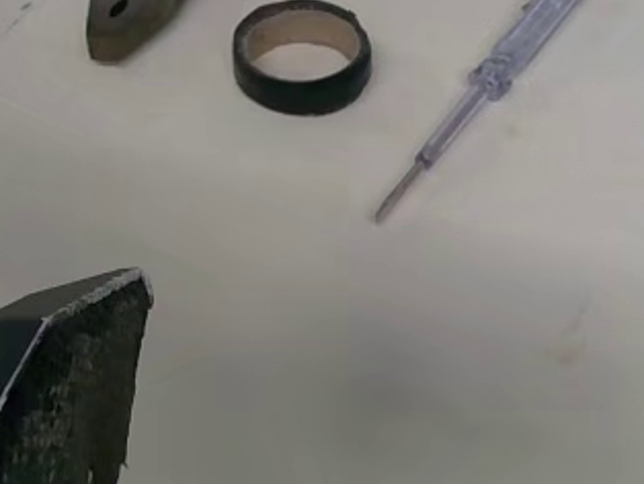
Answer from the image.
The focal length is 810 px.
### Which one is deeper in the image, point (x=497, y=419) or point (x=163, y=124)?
Point (x=163, y=124).

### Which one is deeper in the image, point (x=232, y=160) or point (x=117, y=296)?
Point (x=232, y=160).

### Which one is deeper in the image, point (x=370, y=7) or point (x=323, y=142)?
Point (x=370, y=7).

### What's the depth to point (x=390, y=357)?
18.6 cm.

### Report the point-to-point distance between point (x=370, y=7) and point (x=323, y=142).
6.5 cm.

